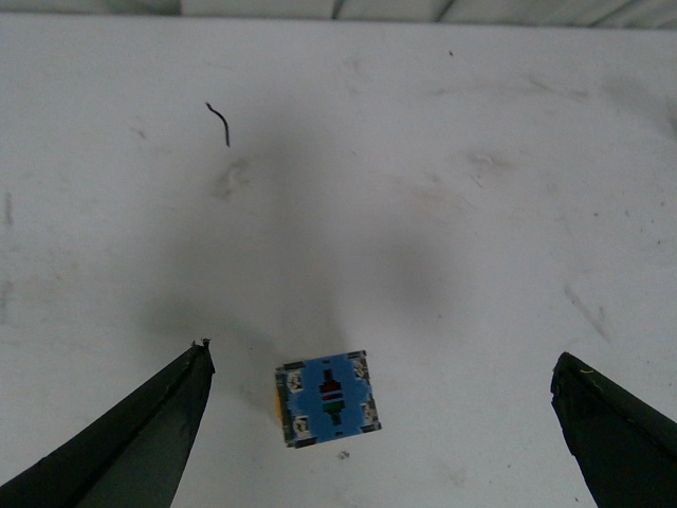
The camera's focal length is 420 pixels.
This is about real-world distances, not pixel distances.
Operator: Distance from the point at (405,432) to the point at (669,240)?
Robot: 9.5 in
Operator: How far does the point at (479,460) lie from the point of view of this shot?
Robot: 9.0 in
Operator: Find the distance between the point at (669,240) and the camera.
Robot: 11.8 in
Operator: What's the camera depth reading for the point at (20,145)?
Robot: 9.6 in
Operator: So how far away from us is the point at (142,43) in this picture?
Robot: 11.0 in
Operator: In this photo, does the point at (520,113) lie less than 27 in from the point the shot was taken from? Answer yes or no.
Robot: yes
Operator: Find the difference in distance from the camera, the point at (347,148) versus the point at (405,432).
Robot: 2.1 in
